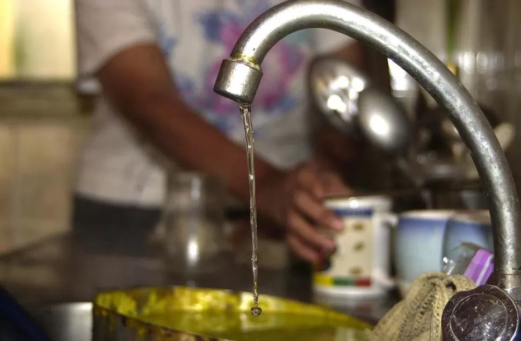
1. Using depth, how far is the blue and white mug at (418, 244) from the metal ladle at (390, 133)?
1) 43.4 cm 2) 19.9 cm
2) 19.9 cm
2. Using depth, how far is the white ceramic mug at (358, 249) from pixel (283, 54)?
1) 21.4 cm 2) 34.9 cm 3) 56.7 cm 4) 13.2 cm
3) 56.7 cm
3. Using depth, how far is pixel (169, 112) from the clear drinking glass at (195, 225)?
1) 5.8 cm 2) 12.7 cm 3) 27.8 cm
3) 27.8 cm
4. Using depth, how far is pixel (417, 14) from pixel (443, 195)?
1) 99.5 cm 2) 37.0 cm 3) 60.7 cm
3) 60.7 cm
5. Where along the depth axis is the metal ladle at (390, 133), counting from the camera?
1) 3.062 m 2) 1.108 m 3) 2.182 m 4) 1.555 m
2) 1.108 m
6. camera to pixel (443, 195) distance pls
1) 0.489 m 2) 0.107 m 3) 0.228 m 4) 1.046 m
4) 1.046 m
